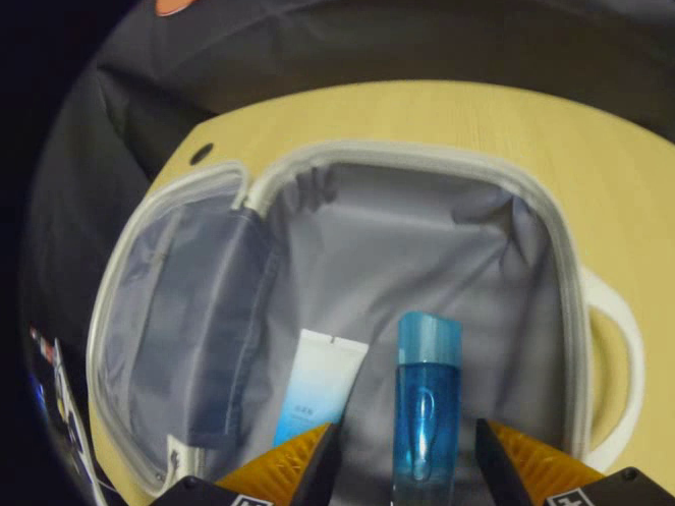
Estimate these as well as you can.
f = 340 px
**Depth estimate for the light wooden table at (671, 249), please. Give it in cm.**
23.5 centimetres

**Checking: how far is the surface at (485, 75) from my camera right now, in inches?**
18.2 inches

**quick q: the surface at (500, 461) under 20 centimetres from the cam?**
yes

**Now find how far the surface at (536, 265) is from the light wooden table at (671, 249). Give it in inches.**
9.1 inches

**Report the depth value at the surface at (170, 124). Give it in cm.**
49.7 centimetres

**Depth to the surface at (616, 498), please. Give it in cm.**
4.0 centimetres

